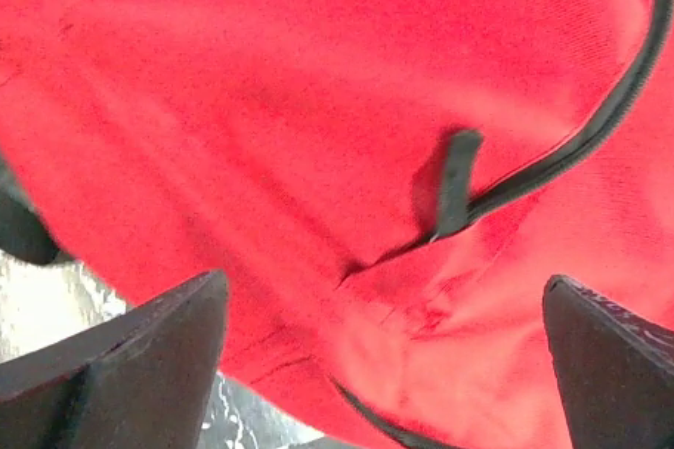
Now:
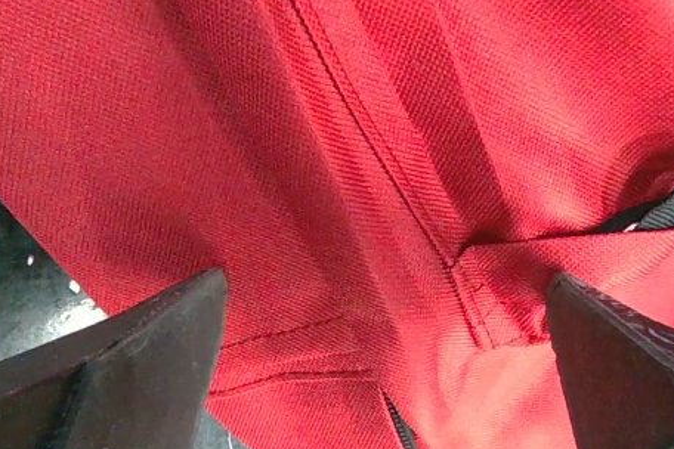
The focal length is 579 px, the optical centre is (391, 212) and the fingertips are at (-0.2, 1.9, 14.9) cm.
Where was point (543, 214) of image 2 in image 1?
[377, 243]
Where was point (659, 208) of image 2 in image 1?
[442, 220]
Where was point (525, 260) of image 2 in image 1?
[392, 275]
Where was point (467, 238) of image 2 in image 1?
[343, 266]
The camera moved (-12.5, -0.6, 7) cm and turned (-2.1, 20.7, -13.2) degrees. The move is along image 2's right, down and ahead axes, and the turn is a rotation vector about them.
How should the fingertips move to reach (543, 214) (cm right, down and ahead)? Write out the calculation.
In image 1: (377, 243)
Lens distortion: small
With the camera's turn undone = (377, 243) rotated by (2.1, -20.7, 13.2) degrees = (153, 193)
Shift in x = 153 - 543 = -390 px
Pixels from centre = 153 - 391 = -238 px
Depth = (focal length · move right - pixels from centre · move ahead) / shift = (579 · (-12.5) - (-238) · 7) / (-390) = (-7237.5 - (-1666)) / (-390) = -5571.5 / (-390) = 14.3 cm
Right of the camera = (x - centre x) · depth / focal length = (543 - 391) · 14.3 / 579 = 3.8 cm
Down from the camera = (y - centre y) · depth / focal length = (214 - 212) · 14.3 / 579 = 0.0 cm
From the fingertips = (right, down, depth) - fingertips = (3.8, 0.0, 14.3) - (-0.2, 1.9, 14.9) = (4.0, -1.9, -0.6) cm
Between the fingers? maybe
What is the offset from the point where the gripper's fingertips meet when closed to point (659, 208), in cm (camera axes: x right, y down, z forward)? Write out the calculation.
In image 1: (442, 220)
Lens distortion: small
With the camera's turn undone = (442, 220) rotated by (2.1, -20.7, 13.2) degrees = (230, 186)
Shift in x = 230 - 659 = -429 px
Pixels from centre = 230 - 391 = -161 px
Depth = (focal length · move right - pixels from centre · move ahead) / shift = (579 · (-12.5) - (-161) · 7) / (-429) = (-7237.5 - (-1127)) / (-429) = -6110.5 / (-429) = 14.2 cm
Right of the camera = (x - centre x) · depth / focal length = (659 - 391) · 14.2 / 579 = 6.6 cm
Down from the camera = (y - centre y) · depth / focal length = (208 - 212) · 14.2 / 579 = -0.1 cm
From the fingertips = (right, down, depth) - fingertips = (6.6, -0.1, 14.2) - (-0.2, 1.9, 14.9) = (6.8, -2.0, -0.7) cm
Between the fingers? no
